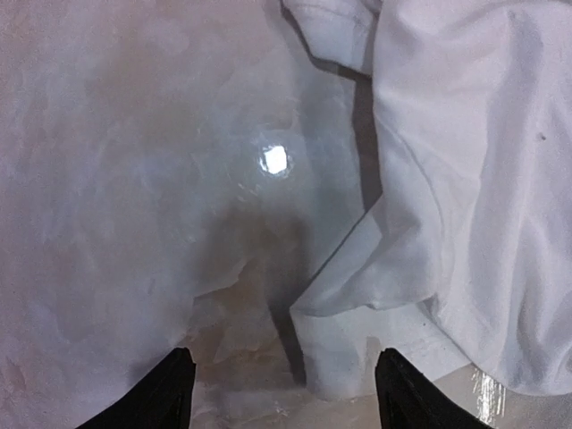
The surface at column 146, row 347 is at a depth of 106 mm.
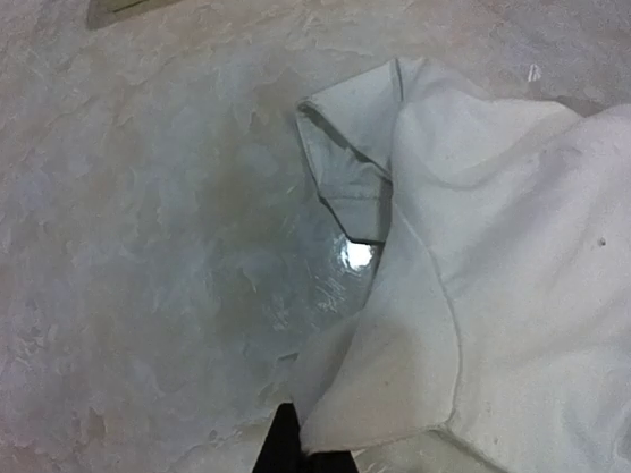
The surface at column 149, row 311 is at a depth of 198 mm.
